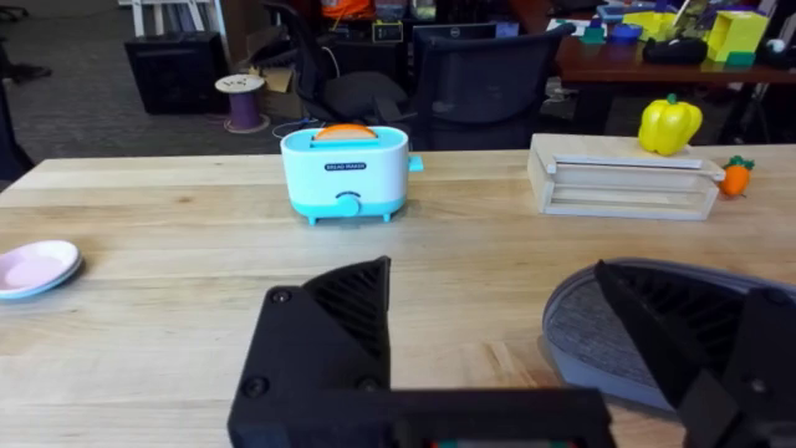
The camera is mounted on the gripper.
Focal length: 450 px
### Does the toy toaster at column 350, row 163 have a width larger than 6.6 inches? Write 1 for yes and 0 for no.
0

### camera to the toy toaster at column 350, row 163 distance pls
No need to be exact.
It's about 46 centimetres away.

